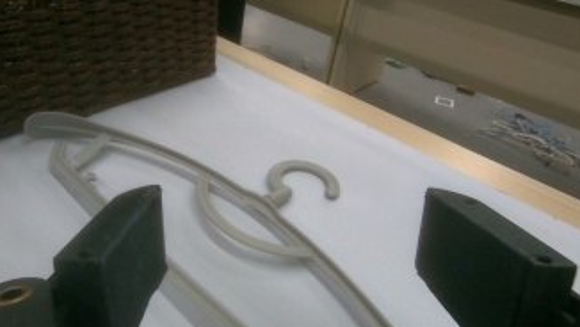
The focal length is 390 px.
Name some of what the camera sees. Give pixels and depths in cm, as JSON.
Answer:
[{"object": "basket", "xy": [13, 50], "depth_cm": 30.8}]

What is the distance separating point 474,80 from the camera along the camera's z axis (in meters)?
1.587

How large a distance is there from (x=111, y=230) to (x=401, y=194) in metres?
0.321

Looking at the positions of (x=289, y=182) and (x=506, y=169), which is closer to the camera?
(x=289, y=182)

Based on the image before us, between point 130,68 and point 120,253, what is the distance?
1.240 ft

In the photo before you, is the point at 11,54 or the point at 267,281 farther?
the point at 11,54

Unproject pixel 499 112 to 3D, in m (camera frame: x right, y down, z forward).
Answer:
(1.156, -0.278, 2.272)

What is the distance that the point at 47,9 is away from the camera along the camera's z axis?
12.47 inches

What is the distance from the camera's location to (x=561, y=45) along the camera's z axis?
1.380m

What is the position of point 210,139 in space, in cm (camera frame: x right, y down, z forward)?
(-8.0, -2.4, 38.5)

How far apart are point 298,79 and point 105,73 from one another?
0.961 ft

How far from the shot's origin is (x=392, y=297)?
0.265 metres

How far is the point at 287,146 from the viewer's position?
39.8cm

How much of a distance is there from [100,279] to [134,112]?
0.374 metres

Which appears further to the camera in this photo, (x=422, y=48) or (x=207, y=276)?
(x=422, y=48)

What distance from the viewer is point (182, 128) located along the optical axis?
39.3 centimetres

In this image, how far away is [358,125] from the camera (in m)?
0.458

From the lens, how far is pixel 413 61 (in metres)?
1.696
